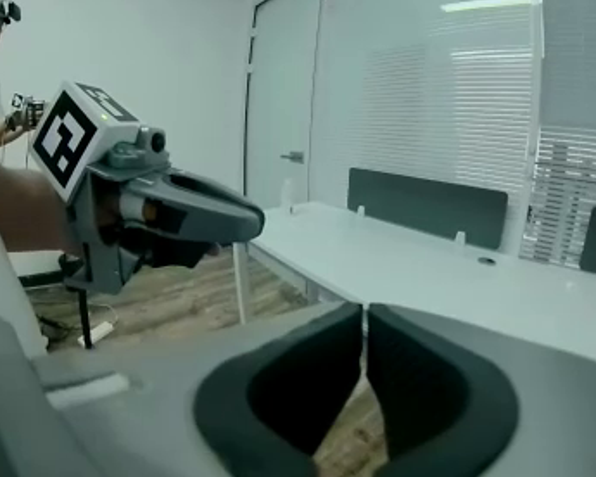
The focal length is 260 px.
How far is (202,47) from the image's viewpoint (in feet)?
6.336

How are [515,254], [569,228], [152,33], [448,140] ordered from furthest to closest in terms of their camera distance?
[152,33]
[448,140]
[515,254]
[569,228]

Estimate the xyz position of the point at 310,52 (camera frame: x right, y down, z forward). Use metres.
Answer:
(0.025, -1.148, 1.383)

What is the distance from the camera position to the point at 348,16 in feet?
3.637

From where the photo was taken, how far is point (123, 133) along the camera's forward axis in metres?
0.179

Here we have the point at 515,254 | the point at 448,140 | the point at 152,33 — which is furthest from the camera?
the point at 152,33

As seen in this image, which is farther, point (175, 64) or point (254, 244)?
point (175, 64)

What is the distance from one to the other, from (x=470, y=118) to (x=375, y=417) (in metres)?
1.323

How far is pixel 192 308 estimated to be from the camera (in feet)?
6.230

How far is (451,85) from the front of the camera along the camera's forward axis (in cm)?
80.8

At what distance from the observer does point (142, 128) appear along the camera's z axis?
19.7cm

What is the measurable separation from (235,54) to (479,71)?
2.189 metres

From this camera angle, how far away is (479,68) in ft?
2.281

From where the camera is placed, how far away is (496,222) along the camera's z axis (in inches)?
31.61

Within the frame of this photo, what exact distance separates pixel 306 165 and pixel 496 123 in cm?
115.0

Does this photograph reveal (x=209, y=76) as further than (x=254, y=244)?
Yes

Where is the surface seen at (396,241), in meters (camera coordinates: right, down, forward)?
(0.395, 0.021, 1.023)

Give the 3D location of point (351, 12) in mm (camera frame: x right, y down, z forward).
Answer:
(236, -1236, 1086)

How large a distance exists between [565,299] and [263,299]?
5.884 ft

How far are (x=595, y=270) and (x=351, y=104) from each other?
1.334m

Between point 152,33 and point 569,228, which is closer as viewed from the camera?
point 569,228

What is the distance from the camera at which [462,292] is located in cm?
65.4

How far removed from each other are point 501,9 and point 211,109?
228.4 cm
